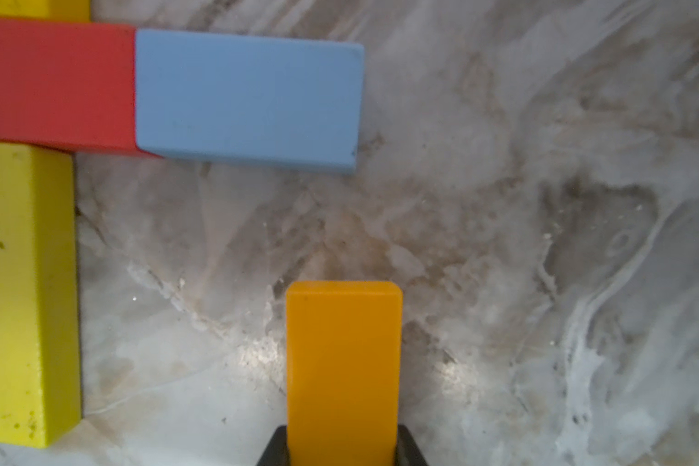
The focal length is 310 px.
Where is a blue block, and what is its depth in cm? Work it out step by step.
Position in the image: (236, 99)
Endpoints: (136, 92), (360, 109)
Size in the image = √((360 − 136)² + (109 − 92)²) = 225 px
Actual size ≈ 5.9 cm
Distance from the camera = focal length × actual size ÷ size in the image = 310 × 5.9 ÷ 225 = 8.1 cm
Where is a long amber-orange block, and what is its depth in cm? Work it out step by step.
Position in the image: (344, 317)
Endpoints: (287, 412), (397, 412)
Size in the image = 397 − 287 = 110 px
Actual size ≈ 2.8 cm
Distance from the camera = focal length × actual size ÷ size in the image = 310 × 2.8 ÷ 110 = 7.9 cm
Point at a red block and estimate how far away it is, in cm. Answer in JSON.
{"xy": [35, 81], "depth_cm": 8.3}
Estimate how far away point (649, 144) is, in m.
0.089
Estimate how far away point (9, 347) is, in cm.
9.6
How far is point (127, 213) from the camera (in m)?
0.102
